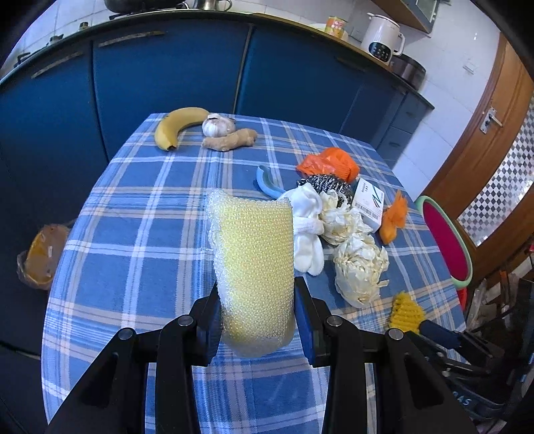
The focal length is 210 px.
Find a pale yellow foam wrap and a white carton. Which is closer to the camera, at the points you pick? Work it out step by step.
Pale yellow foam wrap: at (251, 234), depth ≈ 9.0 cm
White carton: at (367, 199), depth ≈ 26.3 cm
Compare the depths: 9.0 < 26.3
Closer: pale yellow foam wrap
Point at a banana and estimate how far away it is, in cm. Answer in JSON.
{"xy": [179, 119], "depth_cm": 29.0}
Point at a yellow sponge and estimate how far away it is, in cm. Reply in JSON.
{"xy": [407, 314], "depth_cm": 17.0}
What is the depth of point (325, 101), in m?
0.600
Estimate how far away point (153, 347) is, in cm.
6.1
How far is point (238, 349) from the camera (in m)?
0.093
